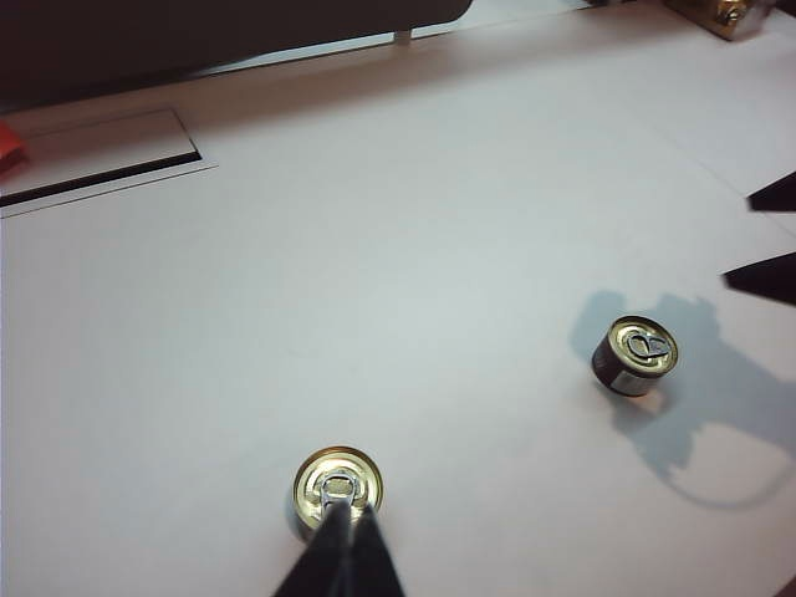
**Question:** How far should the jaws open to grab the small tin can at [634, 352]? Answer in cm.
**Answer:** ~6.4 centimeters.

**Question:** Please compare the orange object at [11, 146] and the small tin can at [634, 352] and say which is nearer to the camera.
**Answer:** The small tin can.

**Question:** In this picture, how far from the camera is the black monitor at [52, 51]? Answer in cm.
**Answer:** ~54.6 centimeters.

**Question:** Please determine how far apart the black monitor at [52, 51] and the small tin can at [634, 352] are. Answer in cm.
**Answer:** ~59.9 centimeters.

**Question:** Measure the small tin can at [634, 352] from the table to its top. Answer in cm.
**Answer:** ~3.9 centimeters.

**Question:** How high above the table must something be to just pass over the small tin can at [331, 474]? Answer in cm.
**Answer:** ~7.3 centimeters.

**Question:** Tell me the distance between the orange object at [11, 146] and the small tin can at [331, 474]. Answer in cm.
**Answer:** ~44.9 centimeters.

